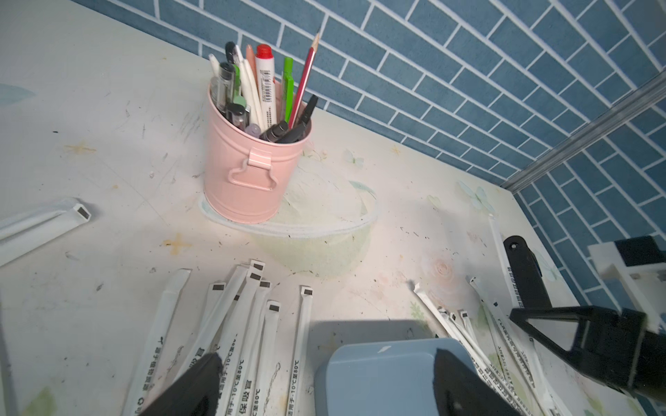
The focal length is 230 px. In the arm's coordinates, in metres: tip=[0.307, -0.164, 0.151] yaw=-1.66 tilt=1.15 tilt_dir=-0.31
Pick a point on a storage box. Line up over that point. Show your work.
Storage box: pixel (374, 381)
Spot straight below the gripper: (250, 381)
Error right in the image ≈ 0.127 m
Error up in the image ≈ 0.002 m
Image right, in the arm's axes = (cos(yaw), sin(yaw)) = (cos(-1.66), sin(-1.66)) = (-0.089, -0.996)
Image up, in the arm's axes = (-sin(yaw), cos(yaw)) = (0.996, -0.089)
Move = error right × image right + error up × image up = 0.127 × (-0.089, -0.996) + 0.002 × (0.996, -0.089) = (-0.009, -0.127) m
New position = tip + move = (0.307, -0.164) + (-0.009, -0.127) = (0.298, -0.291) m
Distance to move = √((-0.009)² + (-0.127)²) = 0.127 m
Lined up already (within 0.02 m)? 0.127 ≥ 0.02, so no
